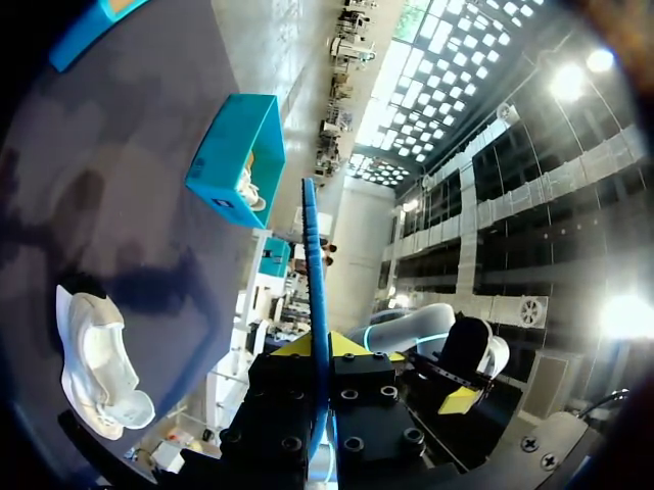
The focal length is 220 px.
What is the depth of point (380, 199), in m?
8.372
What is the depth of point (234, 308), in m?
1.006
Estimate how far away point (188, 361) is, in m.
0.533
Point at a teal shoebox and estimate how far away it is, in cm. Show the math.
Location: (276, 257)
Edge pixels: (271, 274), (279, 239)
Size in the image = sqrt((279 - 271)^2 + (274 - 239)^2) = 36 px
Physical size: about 27.6 cm
Depth = focal length * physical size / size in the image = 220 * 27.6 / 36 = 168.7 cm
